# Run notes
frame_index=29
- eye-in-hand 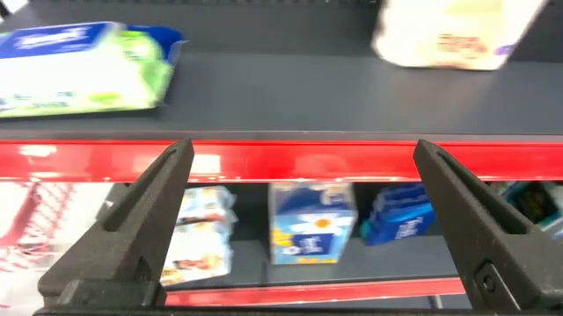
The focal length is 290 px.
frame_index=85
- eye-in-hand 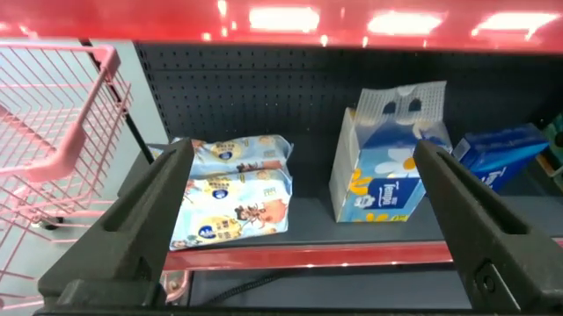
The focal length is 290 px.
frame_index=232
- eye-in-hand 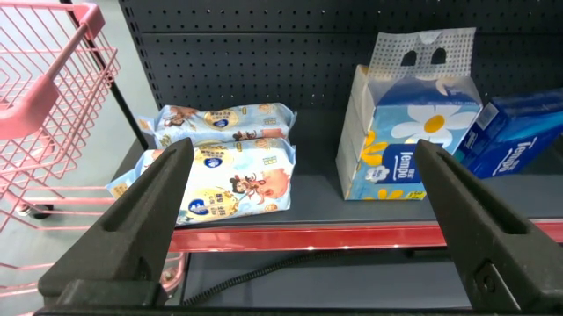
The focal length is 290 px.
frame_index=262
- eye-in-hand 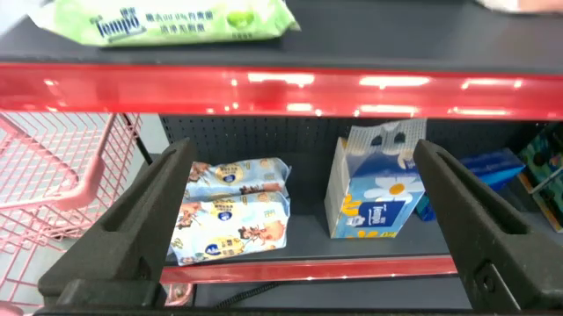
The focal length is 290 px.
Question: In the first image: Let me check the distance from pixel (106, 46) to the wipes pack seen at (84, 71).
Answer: Looks like 34 mm.

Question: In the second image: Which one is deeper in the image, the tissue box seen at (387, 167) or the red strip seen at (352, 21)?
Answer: The more distant is the tissue box.

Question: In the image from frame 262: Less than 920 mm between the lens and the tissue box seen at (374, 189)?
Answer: Yes.

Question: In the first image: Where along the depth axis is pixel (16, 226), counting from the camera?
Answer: Roughly 433 mm.

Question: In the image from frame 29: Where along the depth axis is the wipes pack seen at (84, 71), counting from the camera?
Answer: Depth: 235 mm.

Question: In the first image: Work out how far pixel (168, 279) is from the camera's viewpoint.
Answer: It's about 536 mm away.

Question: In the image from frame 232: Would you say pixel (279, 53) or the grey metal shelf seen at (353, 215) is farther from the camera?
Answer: Pixel (279, 53) is further.

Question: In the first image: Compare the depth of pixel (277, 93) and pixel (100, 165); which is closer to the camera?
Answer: Pixel (100, 165) is the nearer one.

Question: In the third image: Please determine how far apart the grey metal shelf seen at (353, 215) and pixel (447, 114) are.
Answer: Best guess: 204 mm.

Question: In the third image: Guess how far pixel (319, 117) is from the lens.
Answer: The depth is 622 mm.

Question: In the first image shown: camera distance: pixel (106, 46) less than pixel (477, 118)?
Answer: Yes.

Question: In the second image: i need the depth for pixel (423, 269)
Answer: 881 mm, roughly.

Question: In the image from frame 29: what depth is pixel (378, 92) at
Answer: I'd say 317 mm.

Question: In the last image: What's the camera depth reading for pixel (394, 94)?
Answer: 252 mm.

